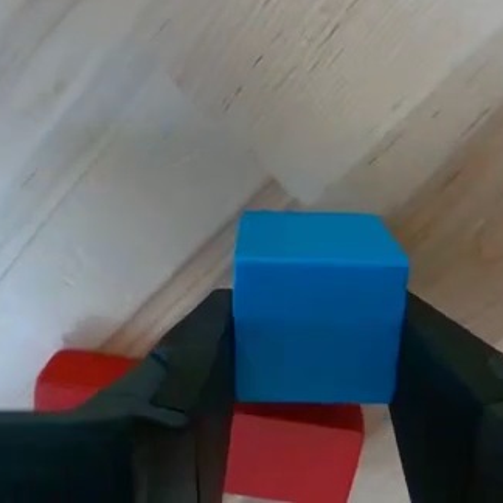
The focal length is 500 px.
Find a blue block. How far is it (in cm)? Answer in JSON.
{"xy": [319, 291], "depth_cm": 8.9}
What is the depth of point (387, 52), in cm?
9.8
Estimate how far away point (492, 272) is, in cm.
11.2
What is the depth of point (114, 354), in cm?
12.1
